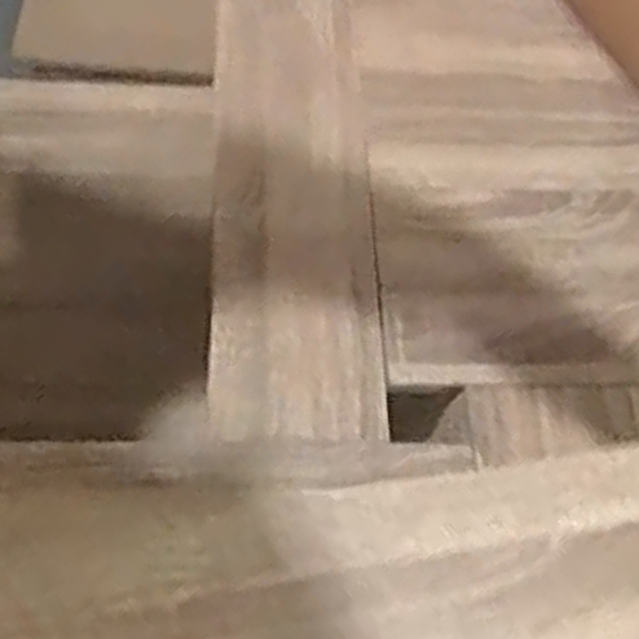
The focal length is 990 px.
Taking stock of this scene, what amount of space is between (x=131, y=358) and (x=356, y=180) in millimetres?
312

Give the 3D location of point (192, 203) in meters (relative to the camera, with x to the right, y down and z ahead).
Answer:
(-0.146, -0.133, 1.121)

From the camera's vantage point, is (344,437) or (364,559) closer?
(364,559)

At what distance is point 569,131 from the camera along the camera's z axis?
91.9 centimetres

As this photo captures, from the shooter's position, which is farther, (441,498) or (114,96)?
(114,96)

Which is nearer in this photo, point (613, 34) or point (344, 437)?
point (613, 34)

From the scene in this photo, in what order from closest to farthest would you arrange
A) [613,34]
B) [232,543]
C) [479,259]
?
1. [613,34]
2. [232,543]
3. [479,259]

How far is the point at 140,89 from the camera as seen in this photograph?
3.962 ft

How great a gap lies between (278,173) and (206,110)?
379 millimetres

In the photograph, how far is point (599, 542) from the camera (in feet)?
1.63

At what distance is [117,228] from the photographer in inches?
43.20

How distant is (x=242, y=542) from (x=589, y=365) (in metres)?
0.42

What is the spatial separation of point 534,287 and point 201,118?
0.53 metres

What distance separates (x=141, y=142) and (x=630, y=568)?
33.19 inches

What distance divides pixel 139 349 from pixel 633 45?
0.73 meters

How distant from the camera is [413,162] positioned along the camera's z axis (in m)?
0.89

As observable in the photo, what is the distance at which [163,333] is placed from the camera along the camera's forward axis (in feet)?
3.35

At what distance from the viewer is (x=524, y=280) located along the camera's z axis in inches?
33.30

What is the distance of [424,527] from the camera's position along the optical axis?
0.49m

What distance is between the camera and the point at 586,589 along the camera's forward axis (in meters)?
0.48

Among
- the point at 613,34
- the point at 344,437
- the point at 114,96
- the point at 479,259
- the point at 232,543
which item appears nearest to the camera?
the point at 613,34

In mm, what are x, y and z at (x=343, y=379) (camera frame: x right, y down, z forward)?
(19, 46, 788)

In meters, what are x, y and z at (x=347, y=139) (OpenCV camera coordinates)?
(0.026, -0.165, 0.892)
